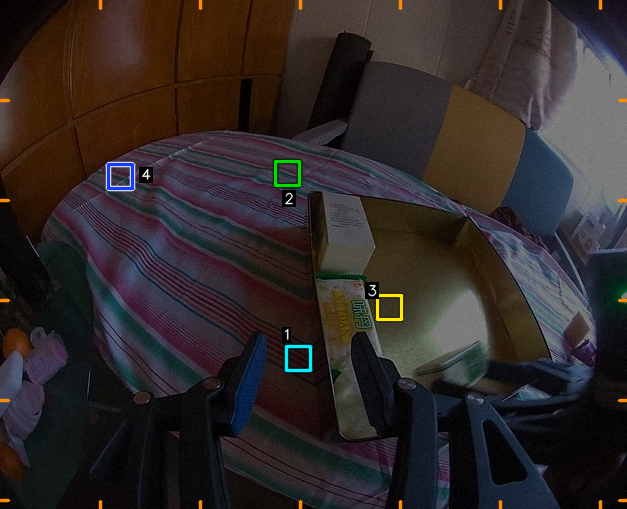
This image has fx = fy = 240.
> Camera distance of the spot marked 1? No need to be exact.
0.20 meters.
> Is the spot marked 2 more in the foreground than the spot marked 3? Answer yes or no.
No.
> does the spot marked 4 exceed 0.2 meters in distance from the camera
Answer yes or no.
Yes.
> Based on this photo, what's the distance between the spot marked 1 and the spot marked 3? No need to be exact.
0.11 meters.
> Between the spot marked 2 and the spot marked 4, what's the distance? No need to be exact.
0.38 meters.
